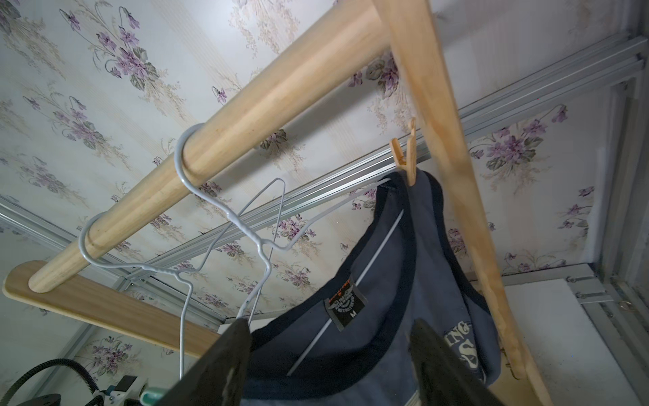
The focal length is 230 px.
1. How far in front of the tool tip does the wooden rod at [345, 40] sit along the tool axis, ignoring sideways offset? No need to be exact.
Approx. 6 centimeters.
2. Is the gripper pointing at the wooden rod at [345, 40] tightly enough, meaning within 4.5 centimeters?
Nope.
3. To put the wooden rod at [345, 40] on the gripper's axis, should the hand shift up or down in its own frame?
Up.
